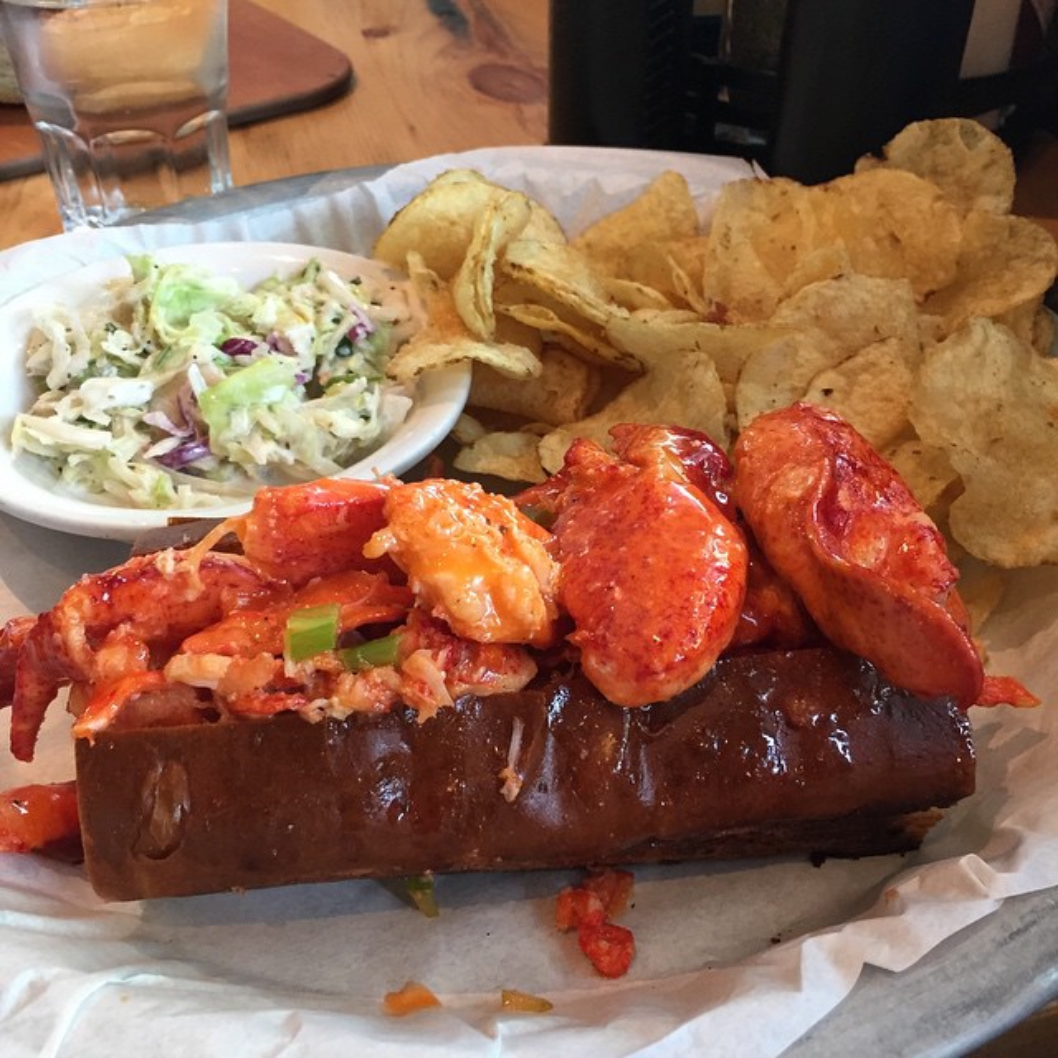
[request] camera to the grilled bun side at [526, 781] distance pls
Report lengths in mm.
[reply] about 269 mm
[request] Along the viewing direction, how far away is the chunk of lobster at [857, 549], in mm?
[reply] about 271 mm
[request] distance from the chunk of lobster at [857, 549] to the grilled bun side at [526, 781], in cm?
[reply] about 6.6 cm
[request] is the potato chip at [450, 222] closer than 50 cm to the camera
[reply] yes
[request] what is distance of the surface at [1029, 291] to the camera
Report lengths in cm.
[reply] about 34.9 cm
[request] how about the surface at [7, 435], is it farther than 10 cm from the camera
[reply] yes
